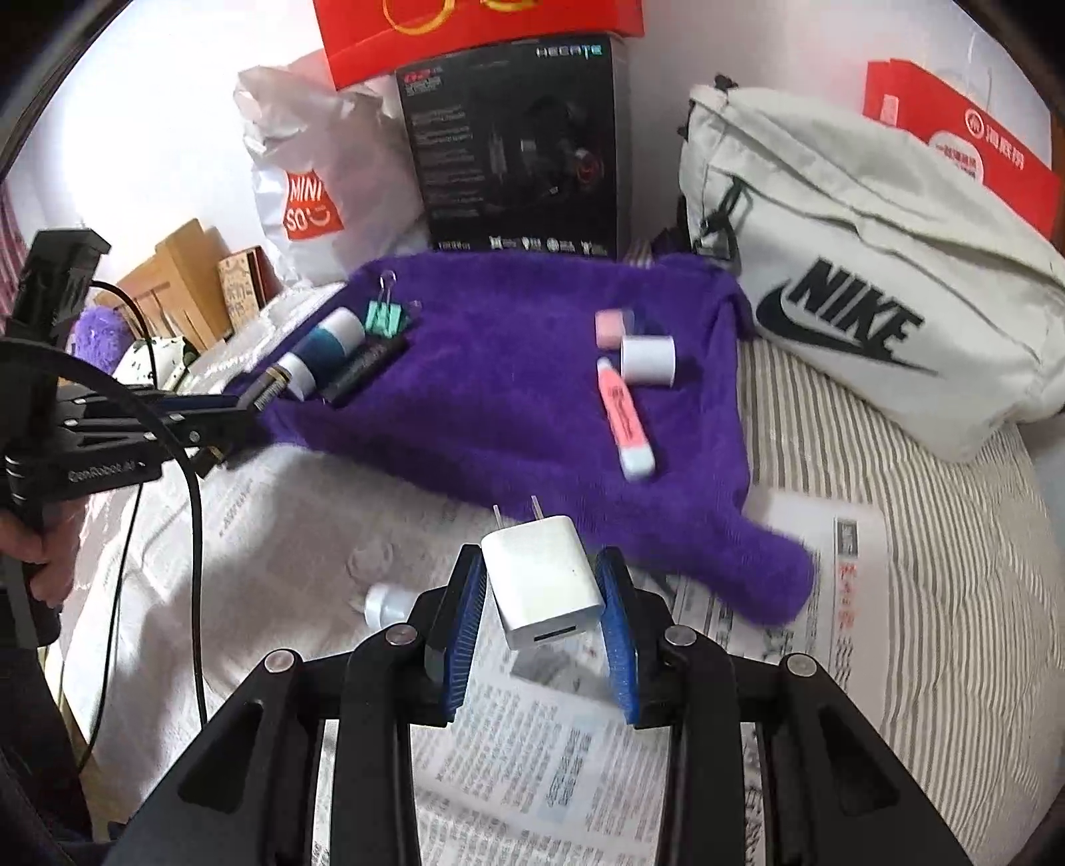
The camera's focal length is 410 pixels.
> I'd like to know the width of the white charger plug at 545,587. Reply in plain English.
Looks like 2.6cm.
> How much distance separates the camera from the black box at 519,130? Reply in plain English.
Somewhere near 28.3cm.
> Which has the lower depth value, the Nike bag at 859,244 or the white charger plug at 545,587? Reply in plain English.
The closer one is the white charger plug.
